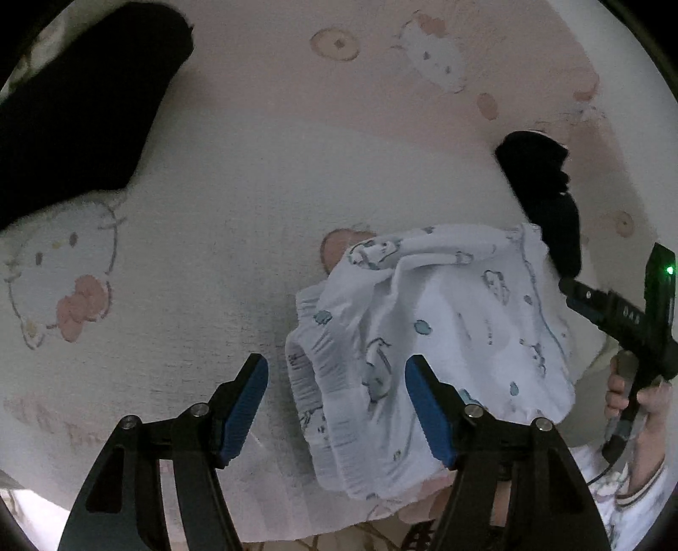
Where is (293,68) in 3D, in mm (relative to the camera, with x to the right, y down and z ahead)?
(-47, -234, 201)

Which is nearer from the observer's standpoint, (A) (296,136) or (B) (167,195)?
(B) (167,195)

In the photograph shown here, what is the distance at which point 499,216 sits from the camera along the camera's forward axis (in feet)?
0.858

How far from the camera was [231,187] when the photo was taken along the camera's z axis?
0.543ft

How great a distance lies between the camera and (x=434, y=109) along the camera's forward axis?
27.2 cm

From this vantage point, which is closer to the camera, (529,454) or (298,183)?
(529,454)

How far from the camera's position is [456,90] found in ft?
0.935

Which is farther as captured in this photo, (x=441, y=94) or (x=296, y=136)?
(x=441, y=94)

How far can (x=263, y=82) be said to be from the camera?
7.53 inches

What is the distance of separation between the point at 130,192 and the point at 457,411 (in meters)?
0.230

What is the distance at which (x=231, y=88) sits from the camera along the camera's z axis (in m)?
0.180

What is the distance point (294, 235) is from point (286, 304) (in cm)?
4.8

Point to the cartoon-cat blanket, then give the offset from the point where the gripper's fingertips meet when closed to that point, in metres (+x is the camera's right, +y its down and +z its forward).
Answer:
(237, 221), offset (-0.066, -0.080, 0.032)

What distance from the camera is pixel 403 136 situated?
9.54 inches

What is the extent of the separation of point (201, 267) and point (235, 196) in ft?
0.183

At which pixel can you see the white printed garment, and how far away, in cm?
(428,339), 14.5 cm

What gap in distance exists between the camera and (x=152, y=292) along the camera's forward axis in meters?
0.132

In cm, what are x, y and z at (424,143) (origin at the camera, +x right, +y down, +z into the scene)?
(9.9, -16.6, 25.2)

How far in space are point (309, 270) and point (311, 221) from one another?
36 mm
